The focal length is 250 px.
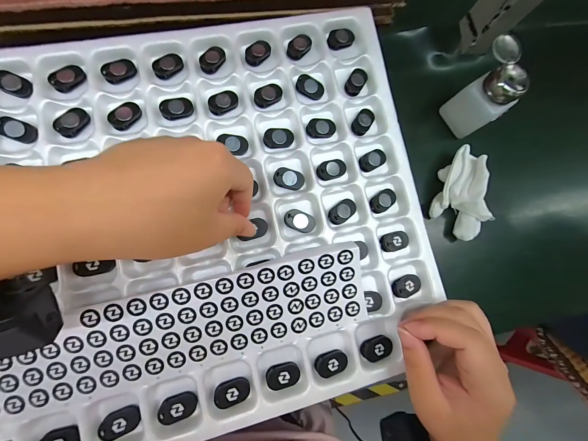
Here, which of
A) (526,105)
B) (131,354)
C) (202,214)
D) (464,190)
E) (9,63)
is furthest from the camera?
(526,105)

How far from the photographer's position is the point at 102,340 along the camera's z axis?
18.8 cm

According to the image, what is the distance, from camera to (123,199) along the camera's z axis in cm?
11.6

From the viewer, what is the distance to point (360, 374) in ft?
0.709

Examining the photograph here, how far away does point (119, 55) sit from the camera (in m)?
0.230

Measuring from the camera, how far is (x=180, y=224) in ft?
0.467

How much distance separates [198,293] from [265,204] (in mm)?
92

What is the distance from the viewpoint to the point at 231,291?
0.196m

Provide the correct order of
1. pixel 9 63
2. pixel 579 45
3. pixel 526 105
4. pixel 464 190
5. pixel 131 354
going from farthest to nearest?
pixel 526 105, pixel 579 45, pixel 464 190, pixel 9 63, pixel 131 354

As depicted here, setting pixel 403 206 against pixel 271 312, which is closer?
pixel 271 312

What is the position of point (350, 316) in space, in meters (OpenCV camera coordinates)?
(0.049, 0.084, 0.218)

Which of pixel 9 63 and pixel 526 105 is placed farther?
pixel 526 105

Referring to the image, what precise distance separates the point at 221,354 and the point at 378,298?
5.73 inches

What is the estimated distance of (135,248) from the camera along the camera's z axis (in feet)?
0.422

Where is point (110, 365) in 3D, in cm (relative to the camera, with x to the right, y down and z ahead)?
(-14.0, 11.1, 19.0)

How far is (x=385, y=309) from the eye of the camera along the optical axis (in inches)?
9.04

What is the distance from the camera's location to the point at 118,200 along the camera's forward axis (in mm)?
115

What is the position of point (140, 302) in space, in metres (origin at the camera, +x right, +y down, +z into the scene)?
(-0.116, 0.062, 0.188)

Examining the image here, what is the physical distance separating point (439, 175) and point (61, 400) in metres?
0.425

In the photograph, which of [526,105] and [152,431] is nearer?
[152,431]

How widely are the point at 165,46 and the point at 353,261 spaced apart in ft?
0.869

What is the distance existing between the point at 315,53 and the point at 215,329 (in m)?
0.281

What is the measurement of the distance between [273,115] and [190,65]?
0.291 ft
